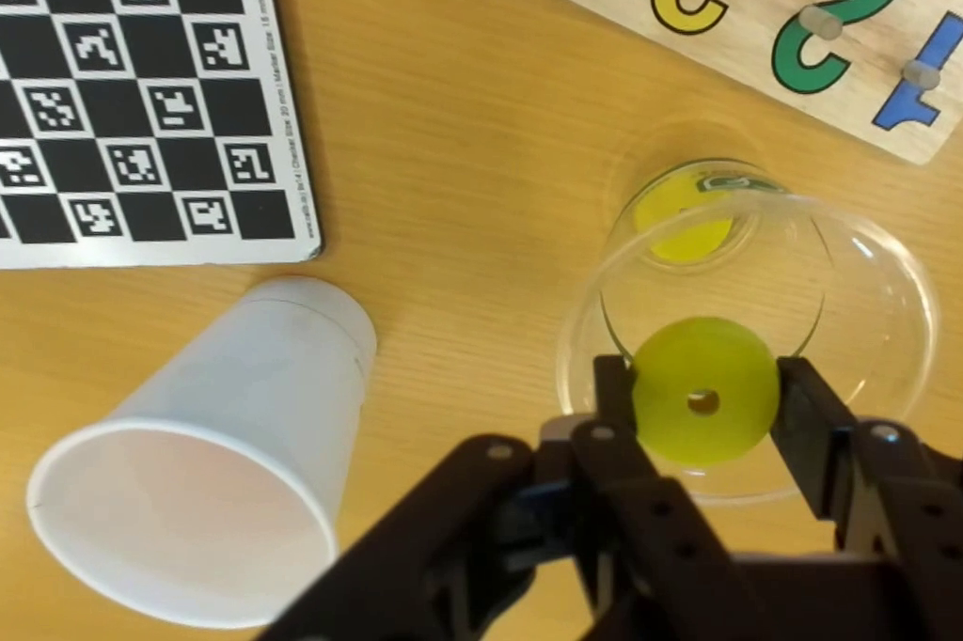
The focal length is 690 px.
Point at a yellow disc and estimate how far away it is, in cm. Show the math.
Position in the image: (703, 369)
Edges: (702, 316), (709, 466)
Size in the image = √((709 − 702)² + (466 − 316)²) = 150 px
Physical size ≈ 3.7 cm
Distance = focal length × physical size / size in the image = 690 × 3.7 / 150 = 17.0 cm
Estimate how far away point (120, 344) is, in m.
0.301
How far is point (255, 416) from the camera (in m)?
0.200
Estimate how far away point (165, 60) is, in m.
0.228
